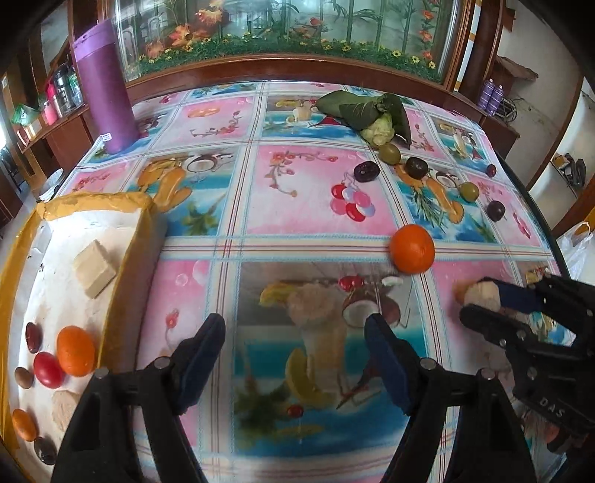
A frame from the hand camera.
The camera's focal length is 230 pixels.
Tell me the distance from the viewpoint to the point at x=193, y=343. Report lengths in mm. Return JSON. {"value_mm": 84}
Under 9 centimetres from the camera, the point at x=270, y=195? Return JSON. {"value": false}
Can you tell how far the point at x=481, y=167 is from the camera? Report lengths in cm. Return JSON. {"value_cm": 27.1}
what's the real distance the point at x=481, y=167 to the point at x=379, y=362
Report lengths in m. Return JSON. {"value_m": 0.390}
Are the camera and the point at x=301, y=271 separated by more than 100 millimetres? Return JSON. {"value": true}
